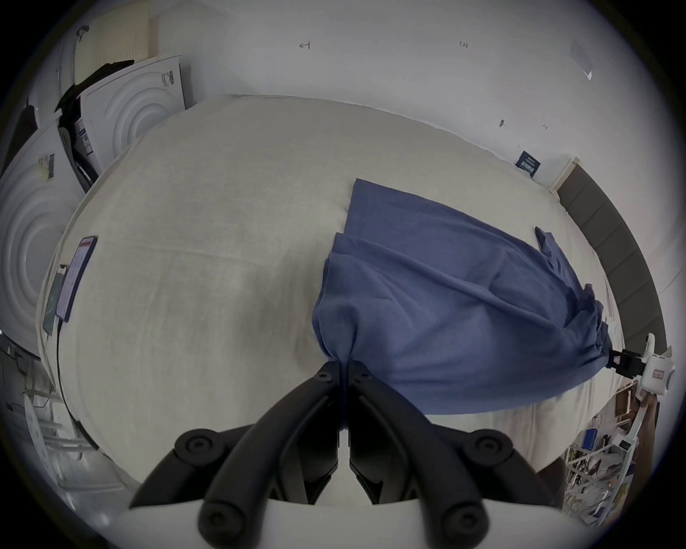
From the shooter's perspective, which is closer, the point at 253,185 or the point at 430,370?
the point at 430,370

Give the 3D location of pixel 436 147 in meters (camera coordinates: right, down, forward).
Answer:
(0.274, -0.375, 0.481)

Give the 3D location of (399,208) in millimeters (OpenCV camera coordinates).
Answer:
(83, -99, 282)

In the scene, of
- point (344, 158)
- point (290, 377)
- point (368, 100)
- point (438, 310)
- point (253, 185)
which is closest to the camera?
point (290, 377)

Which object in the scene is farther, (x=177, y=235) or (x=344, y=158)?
(x=344, y=158)

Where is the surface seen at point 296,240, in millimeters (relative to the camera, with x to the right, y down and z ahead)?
(-54, -40, 228)

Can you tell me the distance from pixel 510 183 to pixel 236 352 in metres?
0.840

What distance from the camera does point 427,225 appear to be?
0.271 meters

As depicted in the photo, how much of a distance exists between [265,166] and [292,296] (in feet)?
0.778

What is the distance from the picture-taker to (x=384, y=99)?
0.688 meters

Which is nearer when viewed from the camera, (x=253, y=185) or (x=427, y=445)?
(x=427, y=445)

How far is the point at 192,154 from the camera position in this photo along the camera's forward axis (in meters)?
0.297

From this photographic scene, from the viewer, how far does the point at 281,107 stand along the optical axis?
489 mm

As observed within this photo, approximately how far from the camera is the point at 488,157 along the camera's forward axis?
0.603m

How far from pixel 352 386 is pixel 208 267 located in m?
0.200

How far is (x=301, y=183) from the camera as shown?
280 mm

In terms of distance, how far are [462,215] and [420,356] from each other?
0.808 ft

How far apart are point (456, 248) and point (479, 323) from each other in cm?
11.2

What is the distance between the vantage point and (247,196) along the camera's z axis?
253 mm

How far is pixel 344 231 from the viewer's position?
245 millimetres

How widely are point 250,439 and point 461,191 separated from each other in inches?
18.91

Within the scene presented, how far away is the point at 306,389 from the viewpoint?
0.077 m

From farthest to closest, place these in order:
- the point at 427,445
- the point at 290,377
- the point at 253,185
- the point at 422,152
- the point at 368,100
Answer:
the point at 368,100
the point at 422,152
the point at 253,185
the point at 290,377
the point at 427,445
